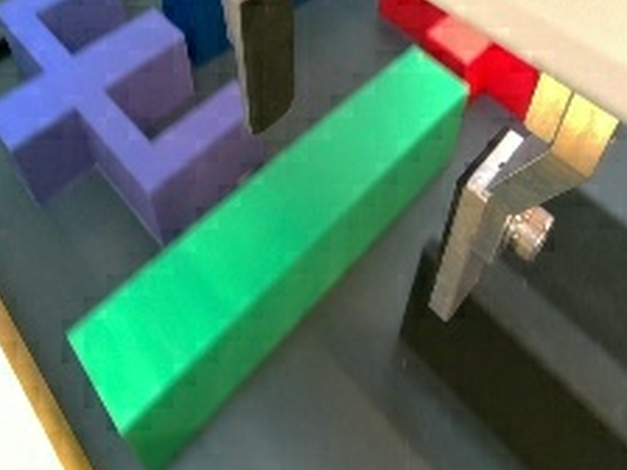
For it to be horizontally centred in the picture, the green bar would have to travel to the right.
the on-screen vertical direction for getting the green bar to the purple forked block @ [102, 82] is up
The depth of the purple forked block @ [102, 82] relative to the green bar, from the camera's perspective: farther.
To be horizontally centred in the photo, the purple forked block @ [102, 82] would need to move right.
